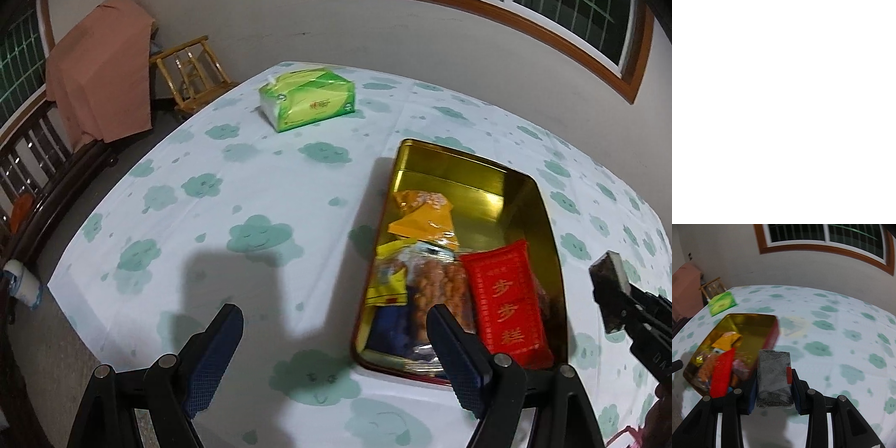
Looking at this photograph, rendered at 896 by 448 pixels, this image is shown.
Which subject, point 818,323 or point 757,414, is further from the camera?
point 818,323

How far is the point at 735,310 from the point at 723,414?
43.3 cm

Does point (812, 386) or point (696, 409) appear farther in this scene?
point (812, 386)

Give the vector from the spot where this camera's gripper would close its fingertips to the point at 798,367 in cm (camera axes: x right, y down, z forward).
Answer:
(4.3, 1.9, 8.8)

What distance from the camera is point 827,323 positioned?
30.2cm

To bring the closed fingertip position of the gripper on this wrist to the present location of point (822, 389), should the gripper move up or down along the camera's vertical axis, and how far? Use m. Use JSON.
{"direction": "down", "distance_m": 0.055}

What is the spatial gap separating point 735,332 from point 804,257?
3.506ft

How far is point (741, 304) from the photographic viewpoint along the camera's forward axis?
44.1cm

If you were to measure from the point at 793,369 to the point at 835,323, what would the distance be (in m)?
0.254

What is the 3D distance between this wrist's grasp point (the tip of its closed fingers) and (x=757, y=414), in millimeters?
104

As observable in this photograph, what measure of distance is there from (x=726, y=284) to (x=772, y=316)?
1737 mm

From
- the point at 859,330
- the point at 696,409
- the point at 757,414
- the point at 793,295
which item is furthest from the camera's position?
the point at 793,295

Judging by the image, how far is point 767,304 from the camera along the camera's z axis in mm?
411

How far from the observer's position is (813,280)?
1.013 meters

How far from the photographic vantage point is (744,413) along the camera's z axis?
5.7cm

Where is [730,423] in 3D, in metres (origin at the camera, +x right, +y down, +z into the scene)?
(-0.028, 0.048, 0.038)

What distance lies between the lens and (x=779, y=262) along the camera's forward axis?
39.46 inches

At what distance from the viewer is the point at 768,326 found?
29.5cm

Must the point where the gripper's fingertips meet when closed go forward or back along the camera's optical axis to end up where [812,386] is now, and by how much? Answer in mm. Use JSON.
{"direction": "forward", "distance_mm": 56}

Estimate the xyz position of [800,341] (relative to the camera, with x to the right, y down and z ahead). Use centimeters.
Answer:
(4.1, 1.3, 26.2)

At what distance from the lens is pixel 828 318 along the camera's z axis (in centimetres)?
32.0

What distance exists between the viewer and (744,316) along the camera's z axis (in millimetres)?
289

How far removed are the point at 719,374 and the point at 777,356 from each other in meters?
0.127

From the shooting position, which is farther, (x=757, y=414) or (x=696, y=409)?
(x=757, y=414)

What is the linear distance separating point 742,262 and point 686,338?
1.301 m

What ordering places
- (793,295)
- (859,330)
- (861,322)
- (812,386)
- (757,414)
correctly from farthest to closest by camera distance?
(793,295)
(861,322)
(859,330)
(812,386)
(757,414)

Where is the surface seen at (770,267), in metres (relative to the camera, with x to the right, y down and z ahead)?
(-0.147, -0.825, 1.079)
